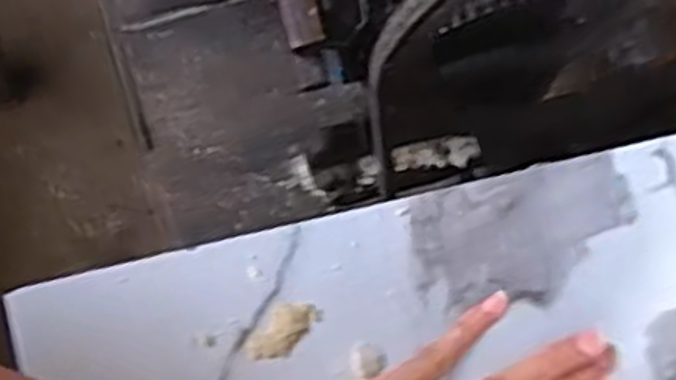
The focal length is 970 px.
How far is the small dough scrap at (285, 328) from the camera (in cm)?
44.4
